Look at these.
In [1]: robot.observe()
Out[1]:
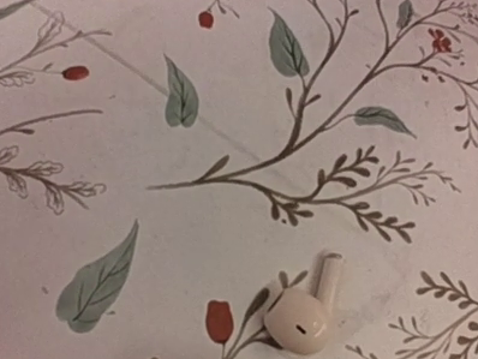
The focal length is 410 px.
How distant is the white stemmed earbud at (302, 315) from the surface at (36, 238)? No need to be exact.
About 0.07 m.
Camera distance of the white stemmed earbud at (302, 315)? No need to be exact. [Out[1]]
About 0.10 m.
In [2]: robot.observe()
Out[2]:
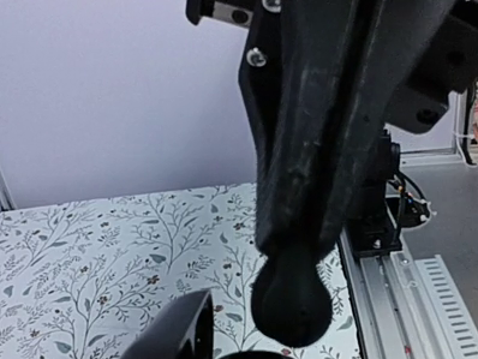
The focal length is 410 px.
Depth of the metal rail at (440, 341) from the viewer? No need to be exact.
About 0.37 m.
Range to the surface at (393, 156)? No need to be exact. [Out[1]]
About 0.14 m.
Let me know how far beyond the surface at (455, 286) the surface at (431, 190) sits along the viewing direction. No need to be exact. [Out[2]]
About 0.21 m.
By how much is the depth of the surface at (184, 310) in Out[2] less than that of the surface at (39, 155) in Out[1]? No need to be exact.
0.02 m.
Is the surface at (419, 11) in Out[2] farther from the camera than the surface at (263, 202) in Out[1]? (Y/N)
N.
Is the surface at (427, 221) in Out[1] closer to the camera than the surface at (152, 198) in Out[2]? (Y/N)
Y.
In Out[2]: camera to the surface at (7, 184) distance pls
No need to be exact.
About 0.87 m.
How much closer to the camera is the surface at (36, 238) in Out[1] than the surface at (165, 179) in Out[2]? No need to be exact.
0.74 m.
